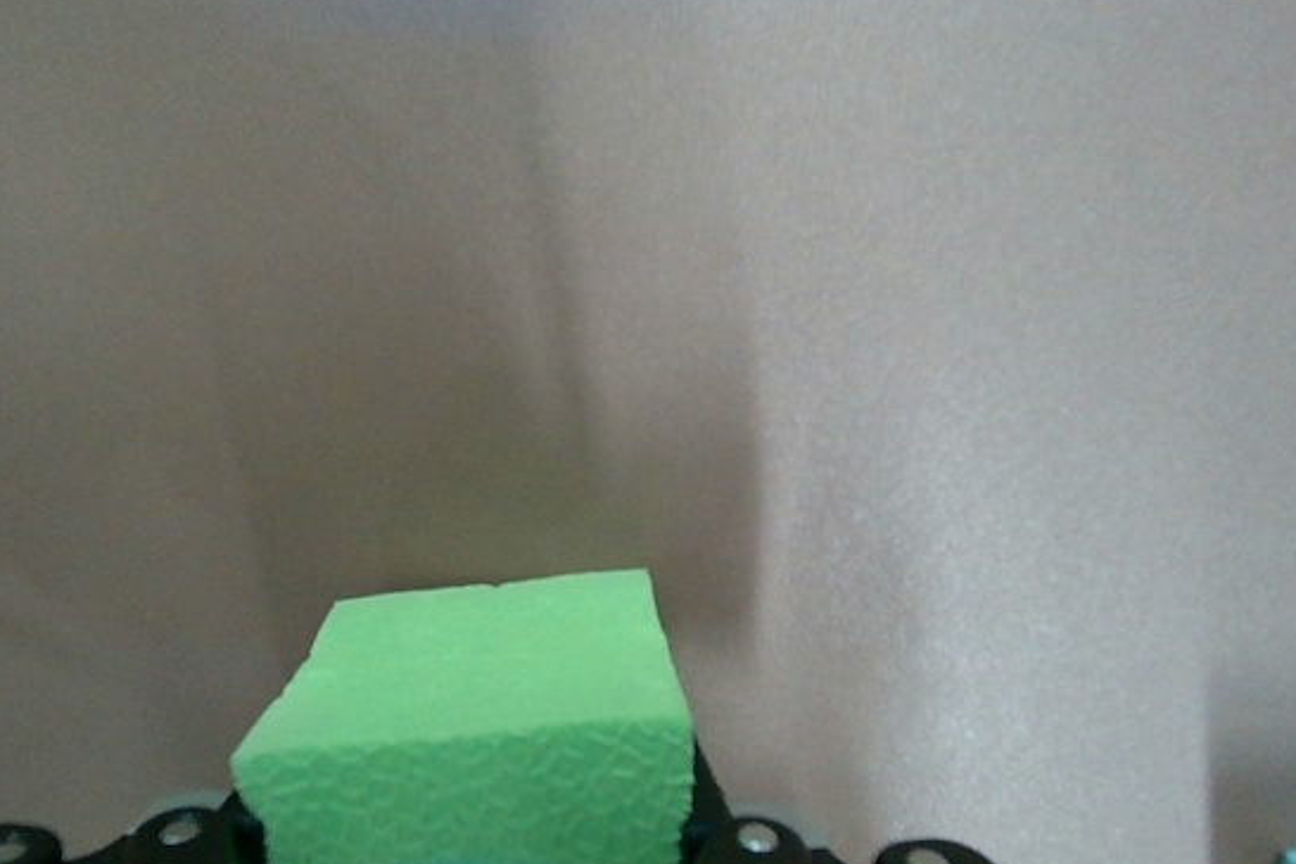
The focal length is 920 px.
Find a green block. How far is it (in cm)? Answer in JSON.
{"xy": [464, 777], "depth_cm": 11.1}
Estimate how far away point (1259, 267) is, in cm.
14.6
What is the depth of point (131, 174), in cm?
16.3
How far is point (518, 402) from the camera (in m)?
0.164
